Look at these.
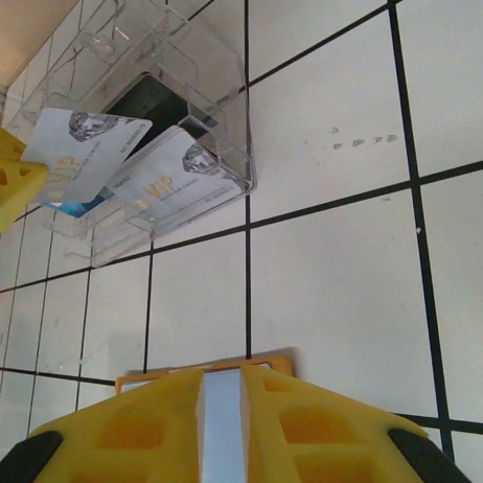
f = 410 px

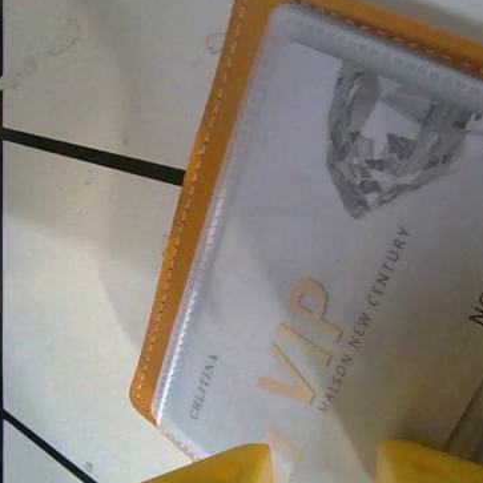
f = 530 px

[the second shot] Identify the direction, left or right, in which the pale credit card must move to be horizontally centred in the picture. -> left
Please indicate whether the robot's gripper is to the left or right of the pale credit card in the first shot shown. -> right
